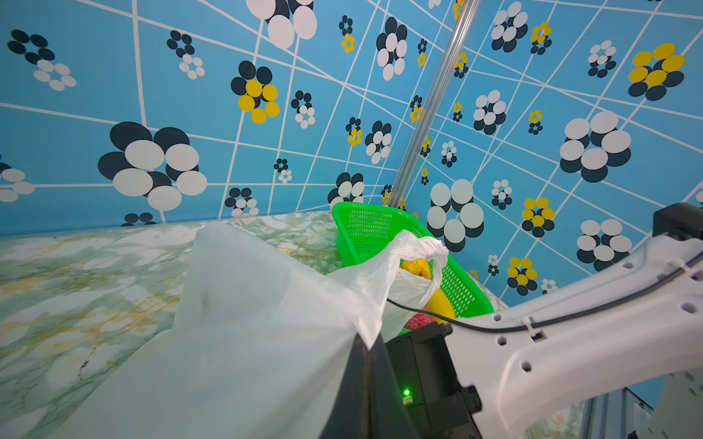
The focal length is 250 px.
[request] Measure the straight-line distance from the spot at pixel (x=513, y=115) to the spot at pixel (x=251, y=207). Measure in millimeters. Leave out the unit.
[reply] 761
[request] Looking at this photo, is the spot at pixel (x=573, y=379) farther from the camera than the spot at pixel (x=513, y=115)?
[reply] No.
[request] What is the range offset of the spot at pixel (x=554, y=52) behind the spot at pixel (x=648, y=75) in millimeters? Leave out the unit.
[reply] 114
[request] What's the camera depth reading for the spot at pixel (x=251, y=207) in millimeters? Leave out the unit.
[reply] 645
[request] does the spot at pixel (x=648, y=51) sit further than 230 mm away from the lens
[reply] Yes.
